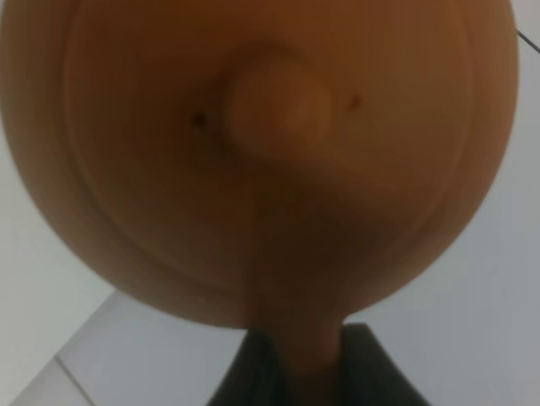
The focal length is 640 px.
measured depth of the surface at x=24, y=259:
0.287 metres
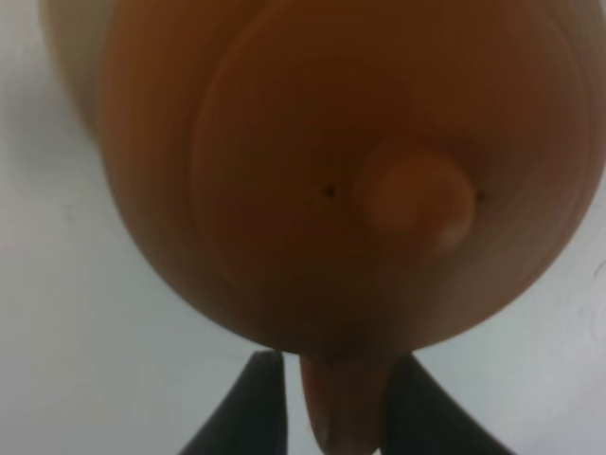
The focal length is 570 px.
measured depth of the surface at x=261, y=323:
0.091 metres
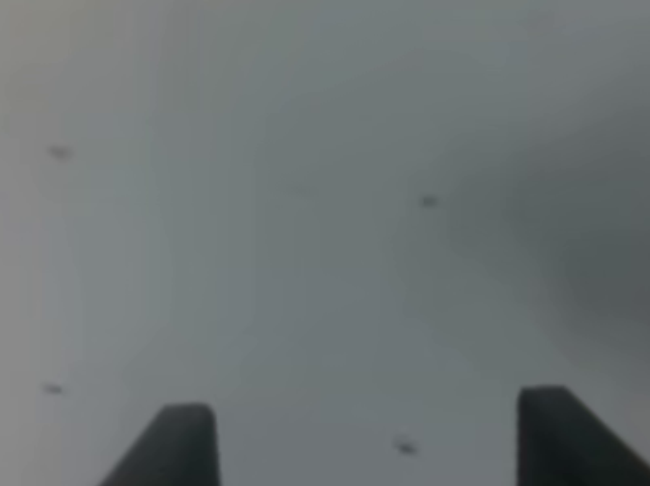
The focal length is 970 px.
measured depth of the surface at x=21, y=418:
0.263 metres
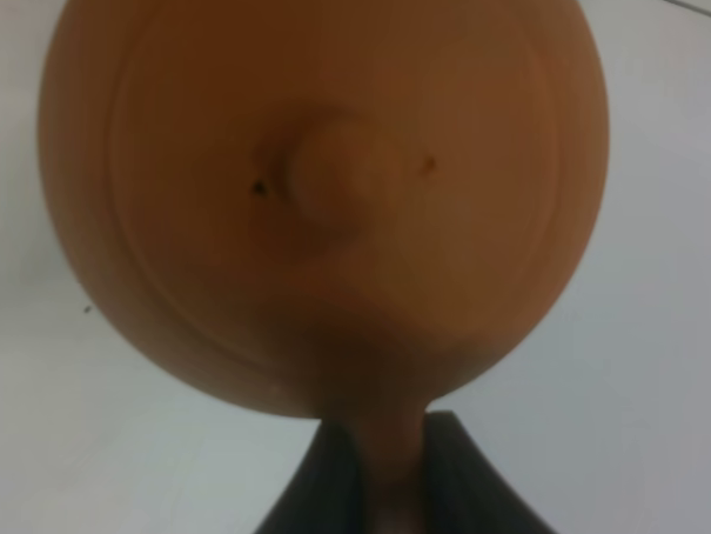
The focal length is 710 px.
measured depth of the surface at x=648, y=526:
0.354 metres
